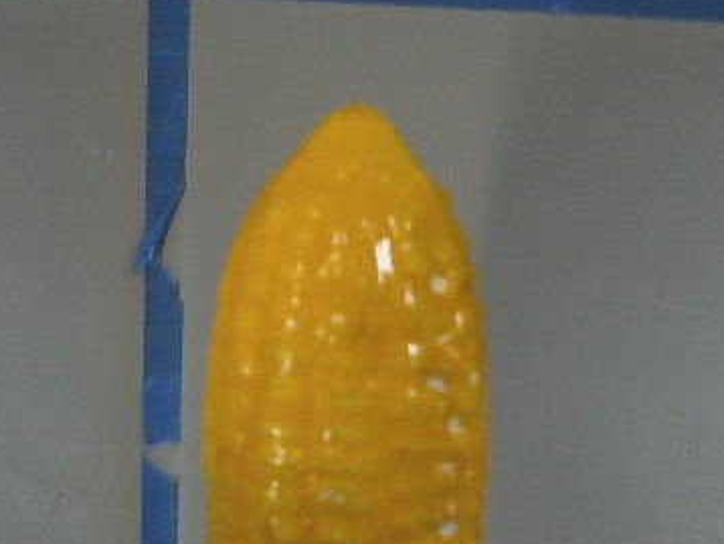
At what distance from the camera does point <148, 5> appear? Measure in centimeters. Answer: 22.6 centimetres.
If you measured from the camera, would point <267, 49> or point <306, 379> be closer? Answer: Point <306, 379>.
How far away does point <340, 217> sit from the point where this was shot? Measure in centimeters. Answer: 13.2 centimetres.
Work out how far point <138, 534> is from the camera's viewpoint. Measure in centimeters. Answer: 24.4 centimetres.
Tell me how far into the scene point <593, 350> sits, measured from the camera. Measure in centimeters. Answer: 25.1 centimetres.
